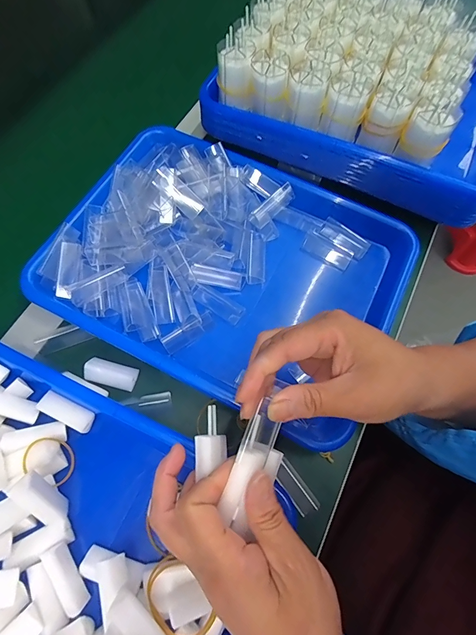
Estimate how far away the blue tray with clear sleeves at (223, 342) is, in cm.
34.7
